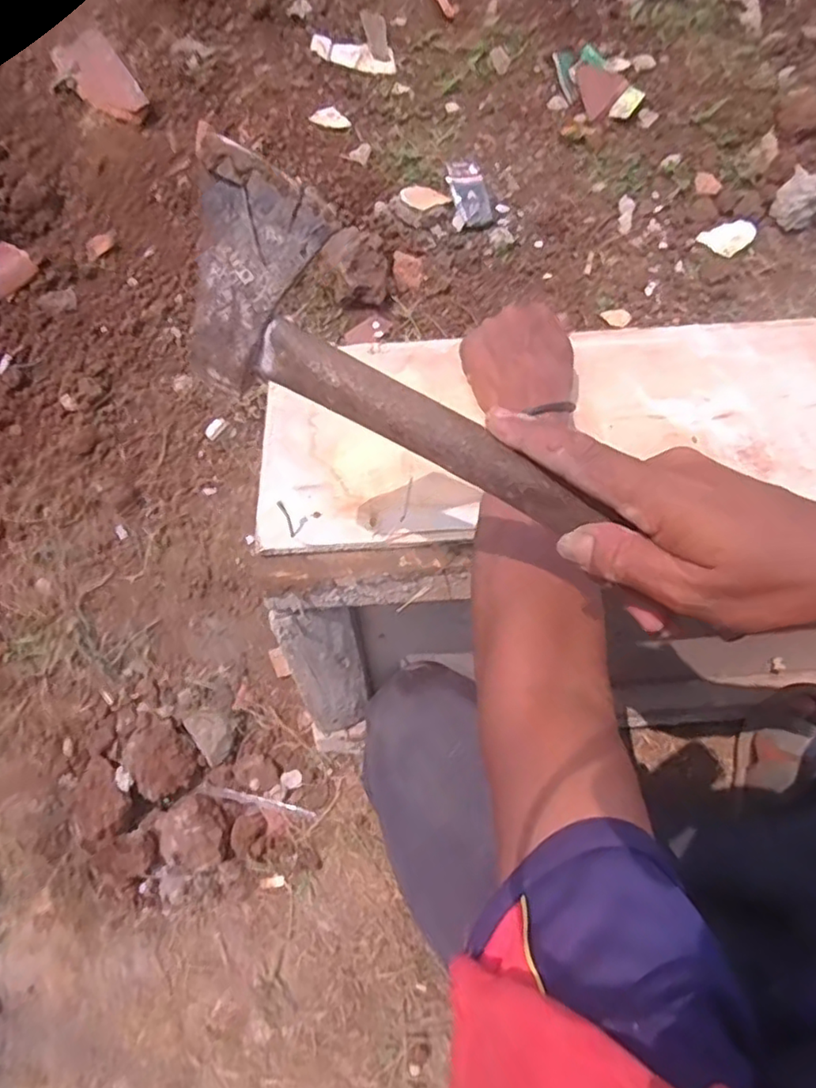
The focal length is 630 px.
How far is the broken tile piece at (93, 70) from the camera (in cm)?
96.6
